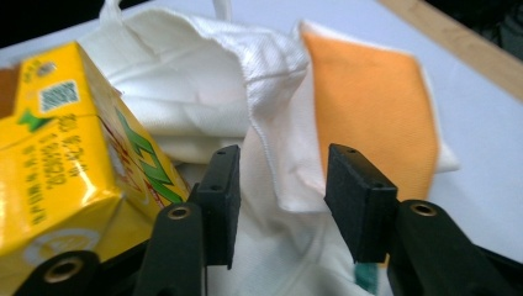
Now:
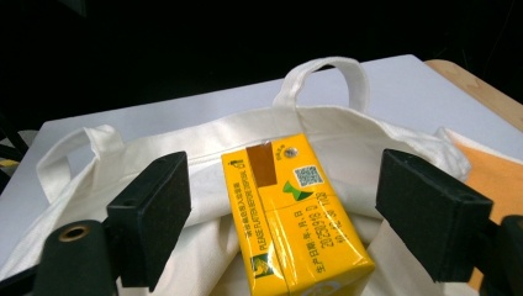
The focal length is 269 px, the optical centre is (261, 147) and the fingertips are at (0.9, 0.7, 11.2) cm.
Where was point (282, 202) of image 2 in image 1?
[13, 138]
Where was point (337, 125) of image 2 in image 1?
[173, 34]
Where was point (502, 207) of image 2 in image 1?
[358, 99]
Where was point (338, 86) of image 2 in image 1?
out of view
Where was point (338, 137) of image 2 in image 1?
[189, 51]
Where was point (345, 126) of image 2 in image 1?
[182, 34]
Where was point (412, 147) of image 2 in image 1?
[220, 44]
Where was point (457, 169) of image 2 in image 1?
[277, 64]
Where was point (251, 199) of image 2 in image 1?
out of view
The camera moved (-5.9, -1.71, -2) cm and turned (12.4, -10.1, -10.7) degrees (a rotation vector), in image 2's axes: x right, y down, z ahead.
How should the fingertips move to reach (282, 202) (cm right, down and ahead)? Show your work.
Same point in image 1: (13, 138)
Lens distortion: small
Corrected for the turn = (13, 138) rotated by (-12.4, 10.1, 10.7) degrees = (89, 158)
Disparity in x = 89 − 282 = -193 px
Pixels from centre = 89 − 261 = -172 px
Depth = (focal length × move right − pixels from centre × move ahead) ÷ disparity = (269 × (-5.9) − (-172) × (-2)) ÷ (-193) = (-1587.1 − 344) ÷ (-193) = -1931.1 ÷ (-193) = 10.0 cm
Right of the camera = (x − centre x) × depth ÷ focal length = (282 − 261) × 10.0 ÷ 269 = 0.8 cm
Down from the camera = (y − centre y) × depth ÷ focal length = (202 − 147) × 10.0 ÷ 269 = 2.0 cm
From the fingertips = (right, down, depth) − fingertips = (0.8, 2.0, 10.0) − (0.9, 0.7, 11.2) = (-0.1, 1.3, -1.2) cm
If I closed now, would that point be between the fingertips? yes
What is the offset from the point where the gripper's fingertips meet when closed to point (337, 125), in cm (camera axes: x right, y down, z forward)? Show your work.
Same point in image 1: (173, 34)
Lens distortion: small
Corrected for the turn = (173, 34) rotated by (-12.4, 10.1, 10.7) degrees = (242, 92)
Disparity in x = 242 − 337 = -95 px
Pixels from centre = 242 − 261 = -19 px
Depth = (focal length × move right − pixels from centre × move ahead) ÷ disparity = (269 × (-5.9) − (-19) × (-2)) ÷ (-95) = (-1587.1 − 38) ÷ (-95) = -1625.1 ÷ (-95) = 17.1 cm
Right of the camera = (x − centre x) × depth ÷ focal length = (337 − 261) × 17.1 ÷ 269 = 4.8 cm
Down from the camera = (y − centre y) × depth ÷ focal length = (125 − 147) × 17.1 ÷ 269 = -1.4 cm
From the fingertips = (right, down, depth) − fingertips = (4.8, -1.4, 17.1) − (0.9, 0.7, 11.2) = (3.9, -2.1, 5.9) cm
If I closed now, would that point be between the fingertips? no
